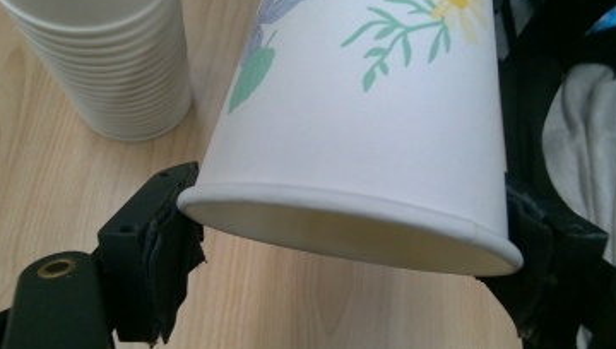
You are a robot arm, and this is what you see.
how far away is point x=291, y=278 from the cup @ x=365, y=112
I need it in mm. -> 178 mm.
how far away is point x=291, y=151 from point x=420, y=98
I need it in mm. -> 24 mm.
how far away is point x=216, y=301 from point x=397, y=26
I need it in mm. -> 186 mm.
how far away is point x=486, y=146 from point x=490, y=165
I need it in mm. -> 4 mm.
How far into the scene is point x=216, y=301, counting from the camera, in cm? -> 20.8 cm.
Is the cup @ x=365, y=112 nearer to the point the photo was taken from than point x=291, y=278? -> Yes.
